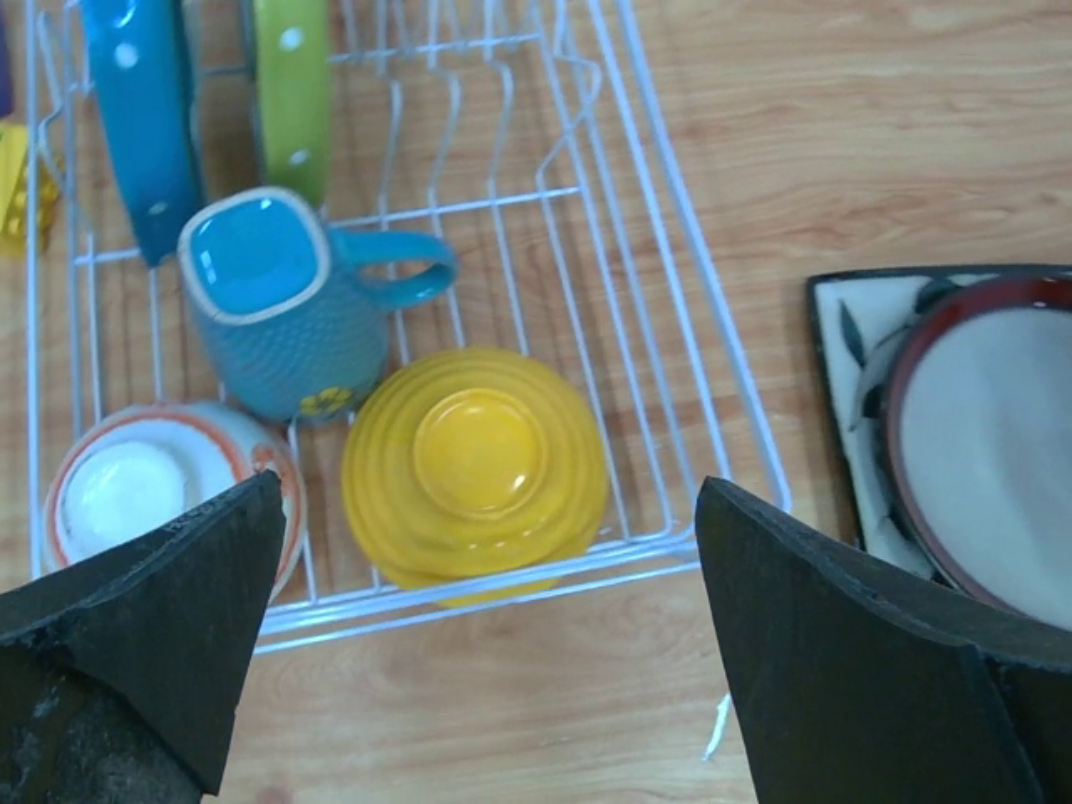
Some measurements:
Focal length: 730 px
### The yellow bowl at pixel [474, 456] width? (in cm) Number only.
11.8

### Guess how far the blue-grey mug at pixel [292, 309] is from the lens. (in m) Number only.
0.254

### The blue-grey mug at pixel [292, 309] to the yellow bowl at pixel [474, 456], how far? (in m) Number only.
0.094

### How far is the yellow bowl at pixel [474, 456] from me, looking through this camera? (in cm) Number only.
29.8

